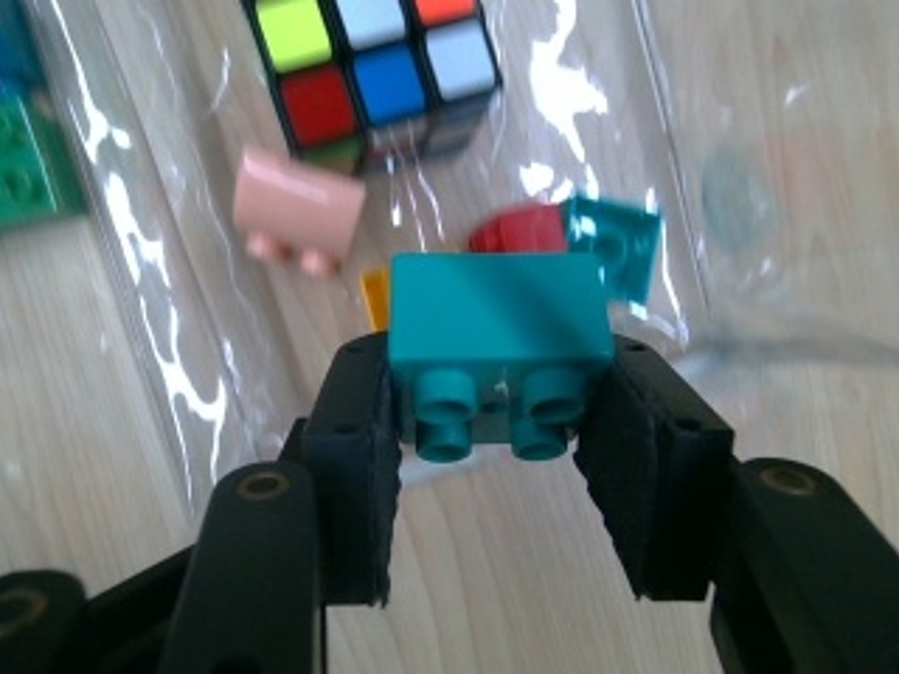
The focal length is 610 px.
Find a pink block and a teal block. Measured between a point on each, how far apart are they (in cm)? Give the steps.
Pink block: pixel (299, 203), depth ≈ 15.7 cm
Teal block: pixel (501, 344), depth ≈ 7.5 cm
Offset in the image plane ≈ 5.6 cm
Depth offset = 15.7 - 7.5 = 8.2 cm
Straight-line distance = sqrt(offset in the image plane^2 + depth offset^2) = sqrt(5.6^2 + 8.2^2) = 9.9 cm
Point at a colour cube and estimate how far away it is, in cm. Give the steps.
Position in the image: (386, 77)
Opposite edges: (271, 87), (498, 87)
Size in pixels = 498 - 271 = 227 px
Actual size ≈ 5.5 cm
Depth = focal length * actual size / size in pixels = 610 * 5.5 / 227 = 14.8 cm
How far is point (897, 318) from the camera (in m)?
0.24
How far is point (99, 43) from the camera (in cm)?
18.8
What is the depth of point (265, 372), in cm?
20.4
